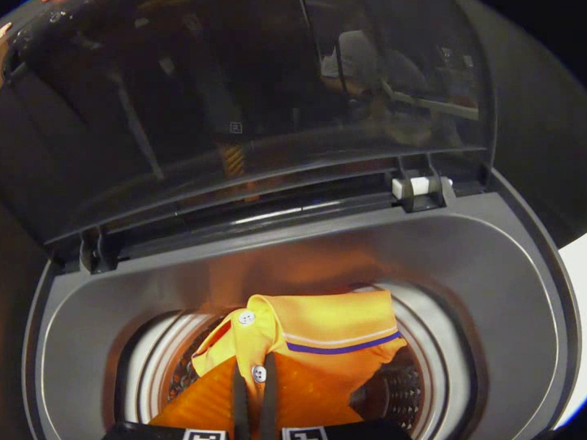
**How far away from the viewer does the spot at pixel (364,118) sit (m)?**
0.180 m

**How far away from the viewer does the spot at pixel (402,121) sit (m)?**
0.181 m

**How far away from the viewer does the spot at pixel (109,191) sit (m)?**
0.187 m

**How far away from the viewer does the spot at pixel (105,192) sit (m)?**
0.187 m

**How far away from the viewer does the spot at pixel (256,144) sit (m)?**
0.184 m

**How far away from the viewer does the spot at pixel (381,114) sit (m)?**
0.178 m

